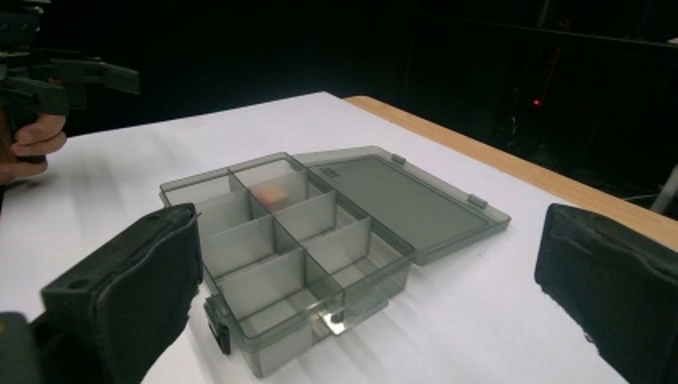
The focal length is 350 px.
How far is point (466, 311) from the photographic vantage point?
257 mm

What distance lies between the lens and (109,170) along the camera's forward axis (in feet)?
1.377

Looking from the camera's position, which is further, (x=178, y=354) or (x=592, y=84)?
(x=592, y=84)

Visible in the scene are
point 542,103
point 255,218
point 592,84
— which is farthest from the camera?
point 542,103

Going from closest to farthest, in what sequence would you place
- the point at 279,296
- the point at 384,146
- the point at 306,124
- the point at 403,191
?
the point at 279,296 → the point at 403,191 → the point at 384,146 → the point at 306,124

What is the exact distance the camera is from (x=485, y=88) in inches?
56.66

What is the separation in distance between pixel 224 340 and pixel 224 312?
0.063 feet

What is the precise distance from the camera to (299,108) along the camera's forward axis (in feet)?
2.061

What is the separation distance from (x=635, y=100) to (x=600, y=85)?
135 mm

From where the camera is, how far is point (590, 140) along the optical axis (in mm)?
1378

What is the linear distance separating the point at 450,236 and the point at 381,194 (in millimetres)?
87

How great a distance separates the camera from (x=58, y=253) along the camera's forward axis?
295 mm

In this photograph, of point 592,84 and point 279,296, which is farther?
point 592,84

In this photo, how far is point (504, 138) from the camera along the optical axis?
1.802m

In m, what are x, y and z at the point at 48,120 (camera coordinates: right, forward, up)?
(-0.295, 0.351, 0.072)

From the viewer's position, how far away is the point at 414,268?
0.295m

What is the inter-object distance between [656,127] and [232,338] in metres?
1.676

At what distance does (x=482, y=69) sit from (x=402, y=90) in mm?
328

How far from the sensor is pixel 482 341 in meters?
0.236

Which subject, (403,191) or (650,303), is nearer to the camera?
(650,303)

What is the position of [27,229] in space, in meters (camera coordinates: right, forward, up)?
(-0.289, 0.321, -0.035)

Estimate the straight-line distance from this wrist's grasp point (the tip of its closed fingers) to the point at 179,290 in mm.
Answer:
59

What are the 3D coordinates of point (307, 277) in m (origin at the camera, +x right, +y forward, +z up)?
(-0.022, 0.256, -0.063)

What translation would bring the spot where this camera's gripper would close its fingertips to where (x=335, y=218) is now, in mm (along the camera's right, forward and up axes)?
(-12, 214, -18)

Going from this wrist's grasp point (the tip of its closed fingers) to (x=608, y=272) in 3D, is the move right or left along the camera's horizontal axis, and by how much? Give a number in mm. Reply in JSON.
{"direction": "right", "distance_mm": 45}

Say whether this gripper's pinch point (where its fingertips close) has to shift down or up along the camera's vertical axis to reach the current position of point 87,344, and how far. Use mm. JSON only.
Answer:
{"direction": "down", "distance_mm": 18}

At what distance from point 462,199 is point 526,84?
1.725 metres
